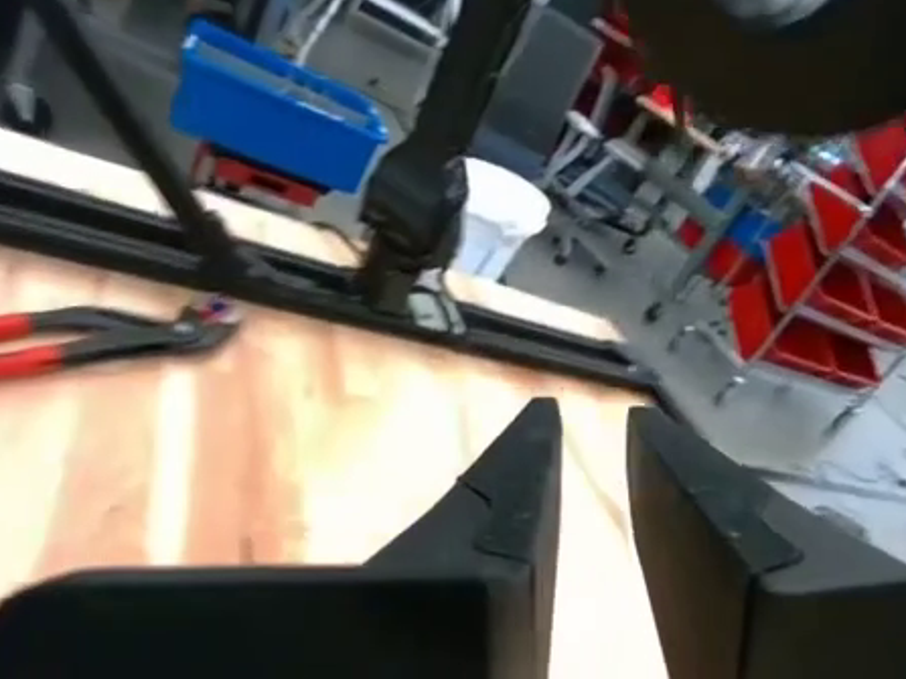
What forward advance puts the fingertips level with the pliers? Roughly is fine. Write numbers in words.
thirty centimetres
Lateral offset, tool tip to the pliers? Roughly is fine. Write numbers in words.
left: twenty-eight centimetres
